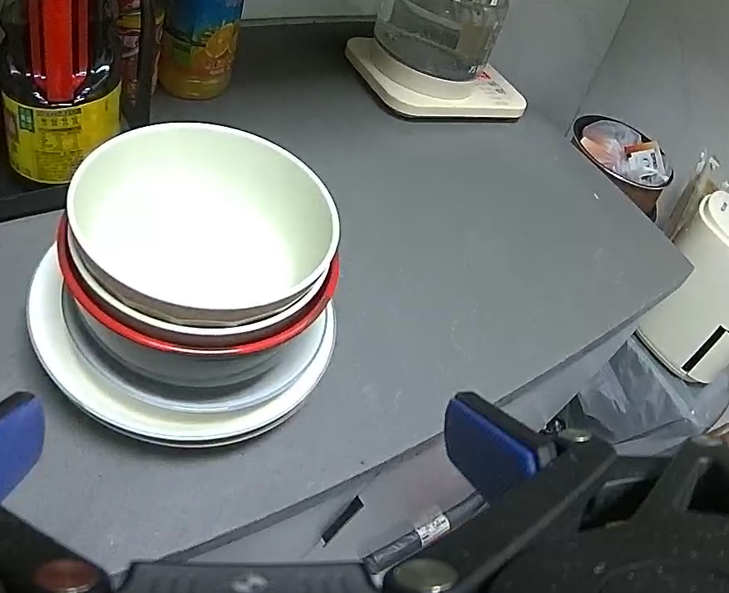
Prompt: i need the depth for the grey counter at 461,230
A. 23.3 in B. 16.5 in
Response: A. 23.3 in

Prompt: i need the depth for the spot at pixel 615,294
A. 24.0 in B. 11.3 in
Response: A. 24.0 in

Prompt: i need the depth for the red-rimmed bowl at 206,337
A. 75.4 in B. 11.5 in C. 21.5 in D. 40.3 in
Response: B. 11.5 in

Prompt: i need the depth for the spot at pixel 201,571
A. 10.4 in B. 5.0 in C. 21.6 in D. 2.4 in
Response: D. 2.4 in

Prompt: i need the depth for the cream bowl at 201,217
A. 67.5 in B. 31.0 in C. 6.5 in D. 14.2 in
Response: D. 14.2 in

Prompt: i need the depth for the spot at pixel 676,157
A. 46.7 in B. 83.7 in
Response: A. 46.7 in

